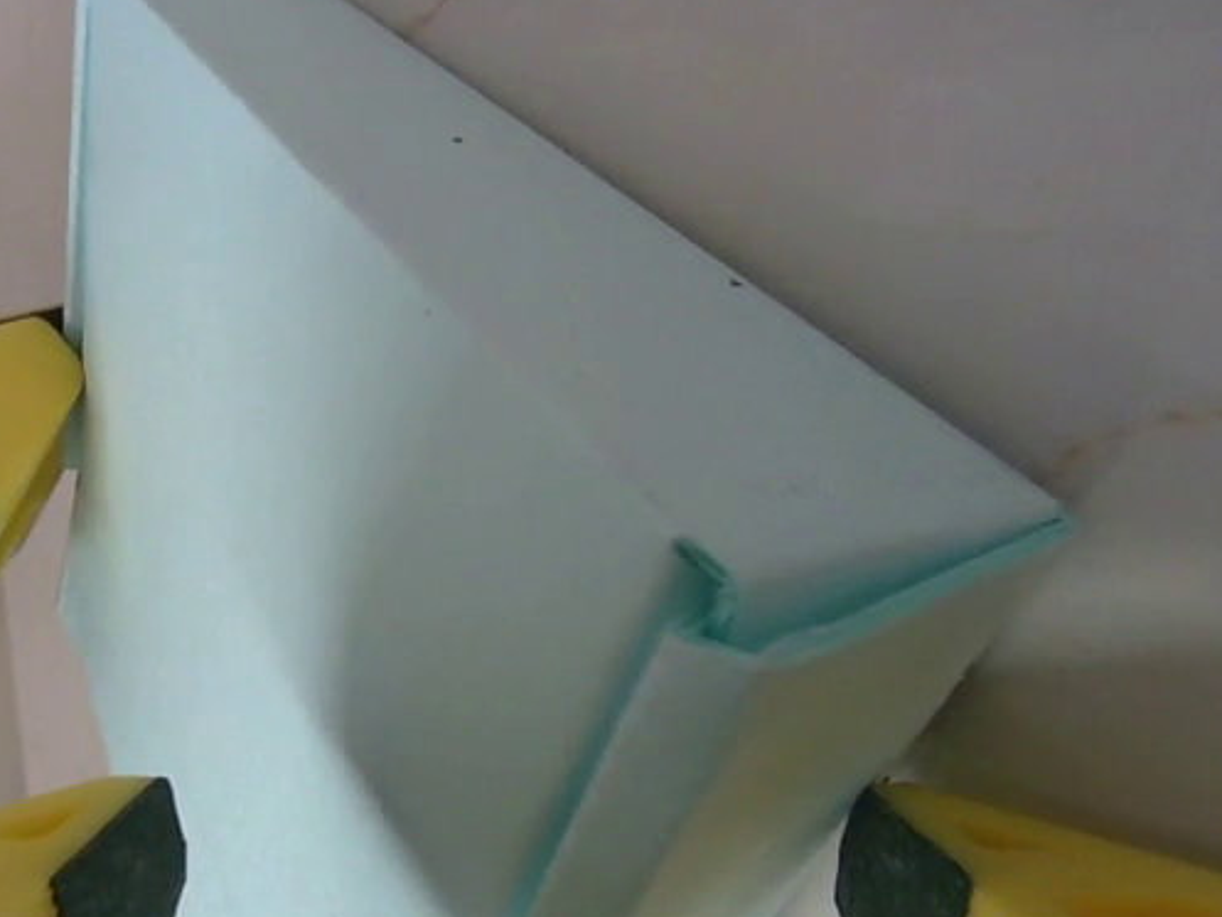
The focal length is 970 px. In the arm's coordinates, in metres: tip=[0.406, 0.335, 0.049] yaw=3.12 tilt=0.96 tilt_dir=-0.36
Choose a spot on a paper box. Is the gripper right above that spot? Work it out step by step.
Paper box: pixel (520, 583)
Where the gripper would land: (510, 824)
Gap right in the picture ≈ 0.011 m
Gap up in the picture ≈ 0.028 m
Picture right, in the arm's axes = (cos(yaw), sin(yaw)) = (cos(3.12), sin(3.12)) = (-1.000, 0.022)
Picture up, in the arm's axes = (-sin(yaw), cos(yaw)) = (-0.022, -1.000)
Move = gap right × picture right + gap up × picture up = 0.011 × (-1.000, 0.022) + 0.028 × (-0.022, -1.000) = (-0.012, -0.028) m
Goal = tip + move = (0.406, 0.335) + (-0.012, -0.028) = (0.394, 0.307) m
Length of the move = √((-0.012)² + (-0.028)²) = 0.030 m
Lined up (within 0.02 m)? 0.030 ≥ 0.02, so no
